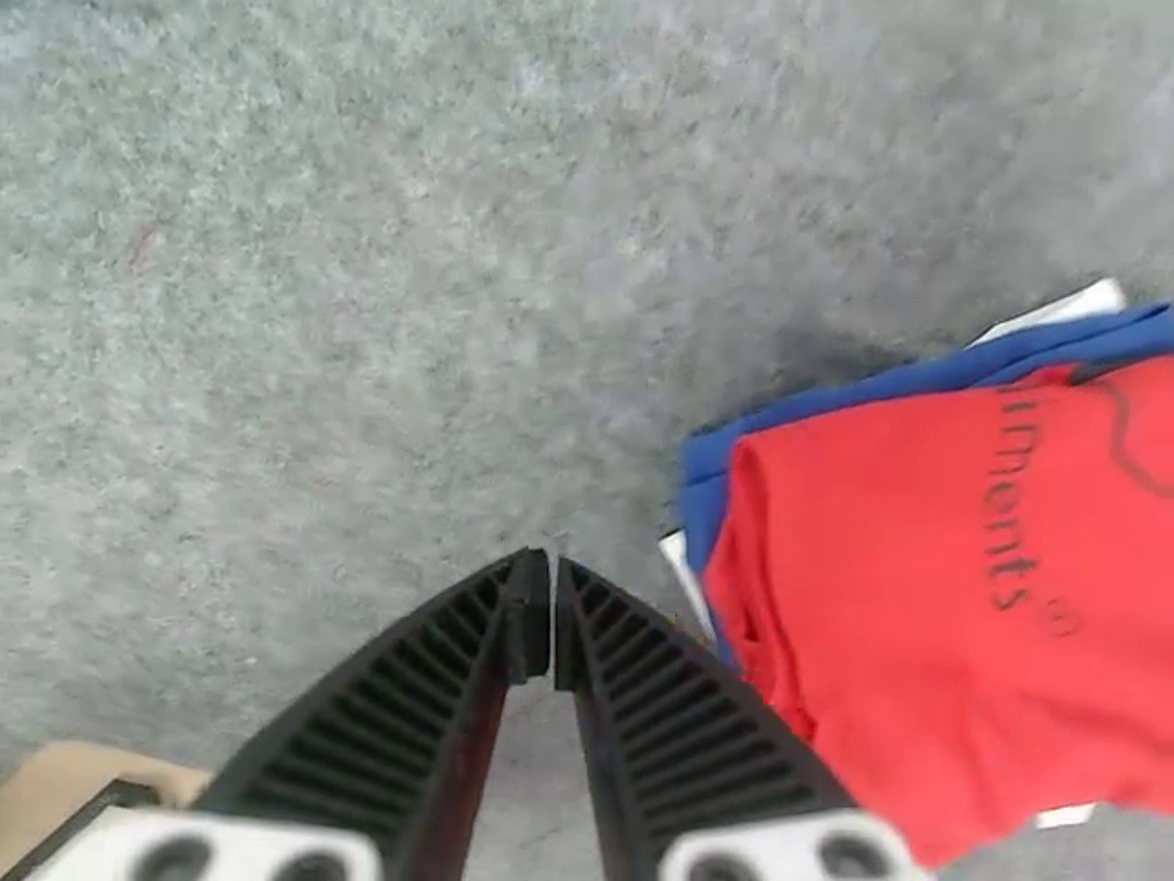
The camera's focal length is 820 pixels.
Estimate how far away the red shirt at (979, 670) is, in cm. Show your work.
Real size ≈ 13.4 cm
Edge pixels: (923, 395), (1012, 830)
Size in pixels = √((1012 − 923)² + (830 − 395)²) = 444 px
Depth = focal length × real size ÷ size in pixels = 820 × 13.4 ÷ 444 = 24.7 cm
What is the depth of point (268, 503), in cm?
25.6
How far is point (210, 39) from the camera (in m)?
0.232
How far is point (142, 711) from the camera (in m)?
0.261
